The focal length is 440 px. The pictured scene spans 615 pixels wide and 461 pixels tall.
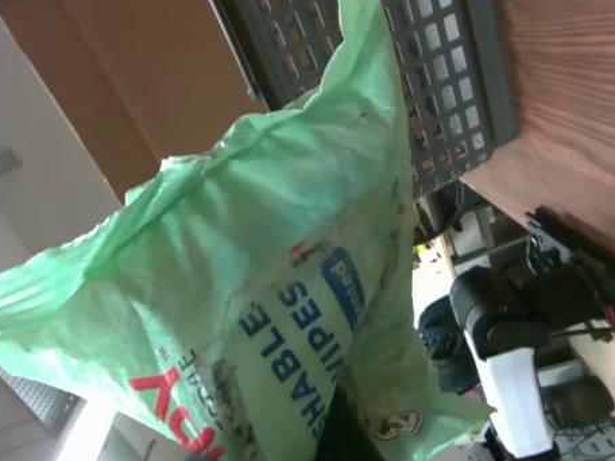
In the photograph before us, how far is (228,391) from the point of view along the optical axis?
0.067 meters

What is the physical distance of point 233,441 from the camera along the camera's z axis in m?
0.063

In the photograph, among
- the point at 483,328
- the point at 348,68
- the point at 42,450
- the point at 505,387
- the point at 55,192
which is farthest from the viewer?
the point at 55,192

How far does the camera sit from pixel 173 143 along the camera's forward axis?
1.017m

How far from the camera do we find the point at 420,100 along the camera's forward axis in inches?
20.26

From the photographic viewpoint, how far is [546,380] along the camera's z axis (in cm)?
221.5

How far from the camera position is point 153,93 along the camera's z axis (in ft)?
3.244

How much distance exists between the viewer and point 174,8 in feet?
3.082

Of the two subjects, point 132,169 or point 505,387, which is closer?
point 505,387

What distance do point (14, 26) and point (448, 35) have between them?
93.6cm

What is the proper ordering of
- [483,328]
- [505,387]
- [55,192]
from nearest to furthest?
[483,328]
[505,387]
[55,192]

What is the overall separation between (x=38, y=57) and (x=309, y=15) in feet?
2.634

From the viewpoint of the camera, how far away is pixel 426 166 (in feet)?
1.828

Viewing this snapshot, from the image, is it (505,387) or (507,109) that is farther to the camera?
(507,109)

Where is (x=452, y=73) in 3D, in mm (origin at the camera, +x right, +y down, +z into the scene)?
(166, -180, 507)

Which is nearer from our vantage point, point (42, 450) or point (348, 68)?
point (348, 68)

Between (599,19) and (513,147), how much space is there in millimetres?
266

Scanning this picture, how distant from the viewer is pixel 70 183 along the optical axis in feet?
8.597

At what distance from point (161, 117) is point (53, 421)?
171.8cm

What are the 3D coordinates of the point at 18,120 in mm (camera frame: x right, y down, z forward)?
(-1698, -645, 2473)

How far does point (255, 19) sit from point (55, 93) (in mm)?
765

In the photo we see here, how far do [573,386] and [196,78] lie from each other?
224.3cm

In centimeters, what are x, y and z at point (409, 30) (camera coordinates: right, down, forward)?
(11.0, -21.7, 47.6)
